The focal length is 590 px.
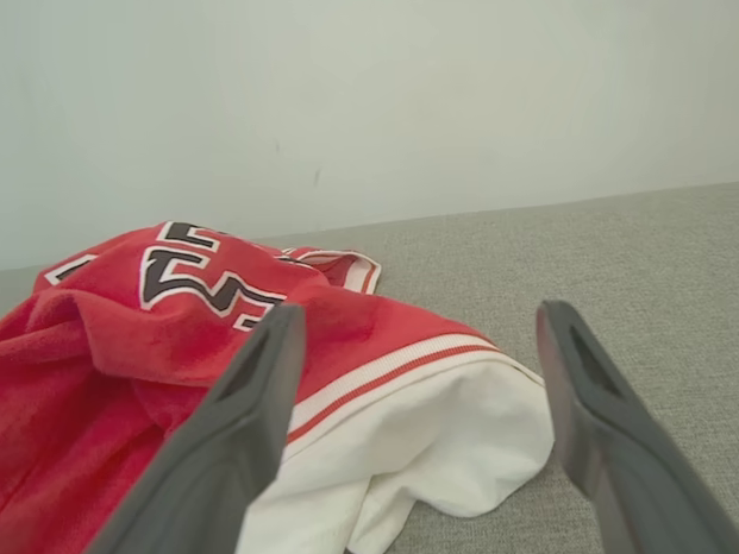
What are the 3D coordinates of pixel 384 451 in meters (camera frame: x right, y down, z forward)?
(0.006, 0.062, 0.205)

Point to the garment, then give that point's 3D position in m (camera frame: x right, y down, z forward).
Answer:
(83, 391), at (-0.091, 0.037, 0.198)

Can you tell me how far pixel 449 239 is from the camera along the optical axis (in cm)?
41.6

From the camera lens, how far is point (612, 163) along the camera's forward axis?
58.3 cm

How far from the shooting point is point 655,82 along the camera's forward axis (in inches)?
21.46

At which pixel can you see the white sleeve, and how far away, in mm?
[418, 439], 209 mm

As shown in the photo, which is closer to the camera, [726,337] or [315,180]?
[726,337]

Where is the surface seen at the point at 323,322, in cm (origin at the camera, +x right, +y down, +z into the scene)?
(-1.7, 1.7, 22.5)

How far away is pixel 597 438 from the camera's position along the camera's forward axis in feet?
0.25

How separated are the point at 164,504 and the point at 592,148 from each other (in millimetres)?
590

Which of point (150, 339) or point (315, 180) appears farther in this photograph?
point (315, 180)

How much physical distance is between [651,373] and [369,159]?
16.64 inches

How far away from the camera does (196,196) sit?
0.66 meters

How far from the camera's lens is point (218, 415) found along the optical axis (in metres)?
0.09

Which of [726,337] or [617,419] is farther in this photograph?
[726,337]

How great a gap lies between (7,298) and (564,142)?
0.50 m

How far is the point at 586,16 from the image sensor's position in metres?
0.53

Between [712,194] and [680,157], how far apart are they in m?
0.16

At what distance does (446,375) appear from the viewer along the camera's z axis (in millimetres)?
202
